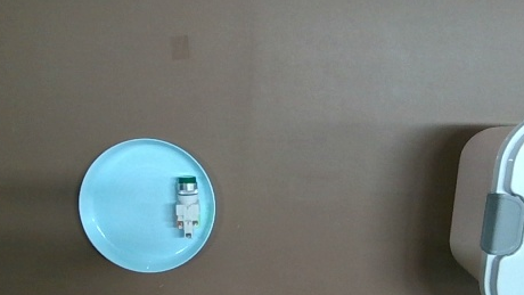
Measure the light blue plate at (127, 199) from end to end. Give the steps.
True size ~ 18.6 cm
Edge pixels: (79, 205), (214, 205)
Apparent size = 214 - 79 = 135 px
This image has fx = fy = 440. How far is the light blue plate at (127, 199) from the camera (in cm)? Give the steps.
Distance from the camera = focal length * true size / apparent size = 440 * 18.6 / 135 = 60.6 cm
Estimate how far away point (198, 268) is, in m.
0.628
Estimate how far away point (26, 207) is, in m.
0.618
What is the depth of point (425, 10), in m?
0.568
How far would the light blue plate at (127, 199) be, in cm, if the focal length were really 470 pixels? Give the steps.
Distance from the camera = focal length * true size / apparent size = 470 * 18.6 / 135 = 64.8 cm
